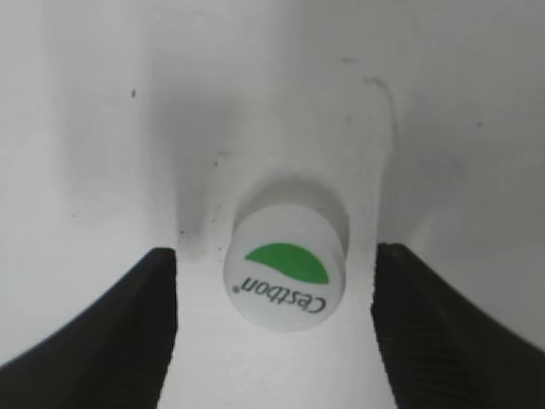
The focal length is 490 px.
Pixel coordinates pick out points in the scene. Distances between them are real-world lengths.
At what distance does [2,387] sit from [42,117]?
7.4 centimetres

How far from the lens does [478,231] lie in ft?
0.404

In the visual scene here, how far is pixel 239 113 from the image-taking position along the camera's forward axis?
117mm

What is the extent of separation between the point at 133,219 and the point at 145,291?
3.9cm

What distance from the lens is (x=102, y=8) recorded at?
0.361 feet

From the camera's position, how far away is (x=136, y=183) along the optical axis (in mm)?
127

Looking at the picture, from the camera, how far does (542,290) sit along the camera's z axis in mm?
128

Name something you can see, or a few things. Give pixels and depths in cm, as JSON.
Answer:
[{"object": "cap", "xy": [285, 269], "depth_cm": 11.9}]

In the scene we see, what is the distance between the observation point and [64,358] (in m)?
0.076

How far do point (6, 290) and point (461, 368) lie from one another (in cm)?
12.9

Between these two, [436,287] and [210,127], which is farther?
[210,127]

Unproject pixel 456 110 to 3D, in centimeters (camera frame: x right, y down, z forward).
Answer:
(4.2, -2.2, 11.1)

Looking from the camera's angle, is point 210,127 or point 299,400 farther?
point 299,400

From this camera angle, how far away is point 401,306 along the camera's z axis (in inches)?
3.93

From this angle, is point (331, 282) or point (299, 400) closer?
point (331, 282)

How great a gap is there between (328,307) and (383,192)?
3.2cm

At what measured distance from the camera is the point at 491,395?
0.064m

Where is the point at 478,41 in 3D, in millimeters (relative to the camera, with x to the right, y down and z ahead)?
(45, -35, 105)
